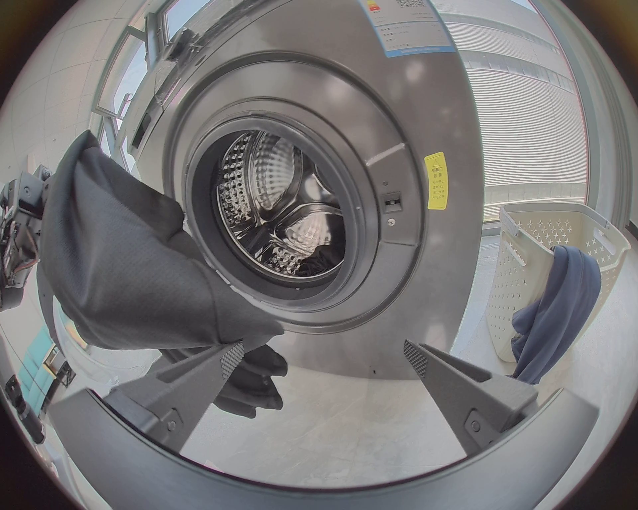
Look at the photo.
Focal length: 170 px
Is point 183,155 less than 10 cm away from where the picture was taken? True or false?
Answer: false
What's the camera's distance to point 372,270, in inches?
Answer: 8.7 in
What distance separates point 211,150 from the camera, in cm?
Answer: 20.4 cm
